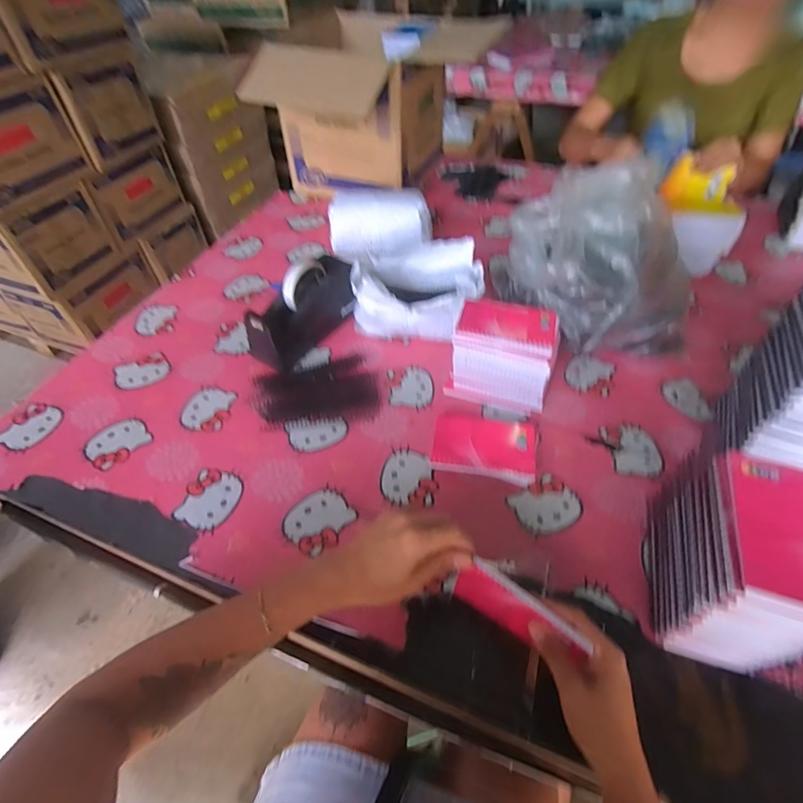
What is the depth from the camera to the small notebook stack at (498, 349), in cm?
64.4
